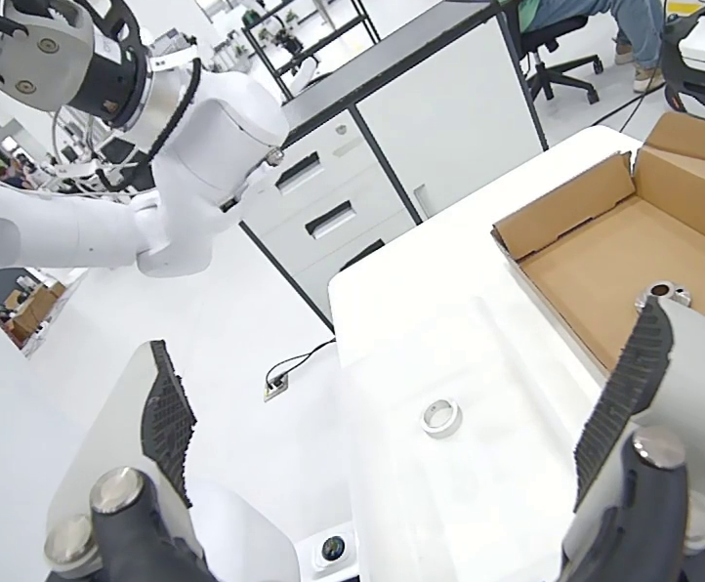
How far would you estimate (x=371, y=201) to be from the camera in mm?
1133

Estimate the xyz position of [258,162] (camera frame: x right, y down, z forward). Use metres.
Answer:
(-0.093, -0.120, 0.465)

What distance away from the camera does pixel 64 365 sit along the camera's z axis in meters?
3.64

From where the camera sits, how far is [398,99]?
101.9 cm

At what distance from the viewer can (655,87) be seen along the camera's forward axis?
2.02 meters

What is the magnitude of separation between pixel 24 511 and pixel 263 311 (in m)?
2.20

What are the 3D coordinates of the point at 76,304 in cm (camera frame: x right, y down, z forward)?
(-260.2, 13.6, 470.3)

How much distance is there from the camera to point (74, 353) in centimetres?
374.5

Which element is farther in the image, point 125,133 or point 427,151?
point 427,151

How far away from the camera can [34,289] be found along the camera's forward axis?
15.172 feet

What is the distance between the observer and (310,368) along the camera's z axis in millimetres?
1930

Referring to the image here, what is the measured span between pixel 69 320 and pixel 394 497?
4.67 meters

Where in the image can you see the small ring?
(438, 428)

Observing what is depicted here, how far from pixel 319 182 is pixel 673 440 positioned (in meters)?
1.06

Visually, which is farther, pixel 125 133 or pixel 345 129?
pixel 345 129

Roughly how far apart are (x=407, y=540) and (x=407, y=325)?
32.8cm

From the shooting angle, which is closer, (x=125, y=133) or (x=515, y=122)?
(x=125, y=133)

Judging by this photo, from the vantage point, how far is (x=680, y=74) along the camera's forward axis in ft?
5.24
